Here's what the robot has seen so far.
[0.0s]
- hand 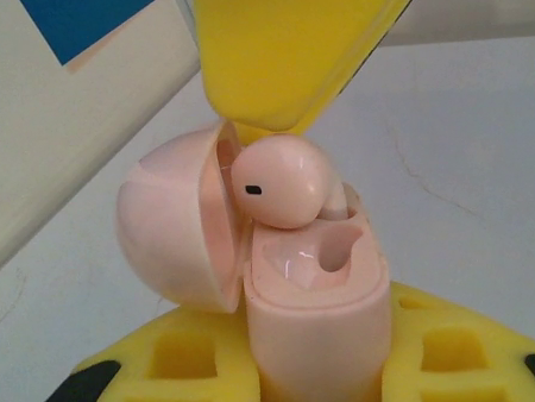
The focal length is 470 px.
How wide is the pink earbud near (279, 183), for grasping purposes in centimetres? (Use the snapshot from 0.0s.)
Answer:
1.5
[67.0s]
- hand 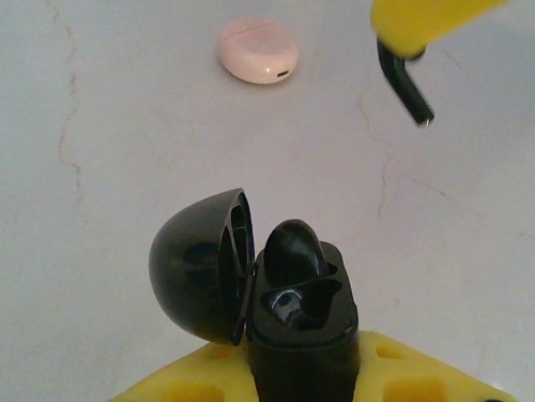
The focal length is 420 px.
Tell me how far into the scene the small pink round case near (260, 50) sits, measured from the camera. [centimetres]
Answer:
24.7
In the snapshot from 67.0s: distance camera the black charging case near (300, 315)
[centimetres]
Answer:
7.8
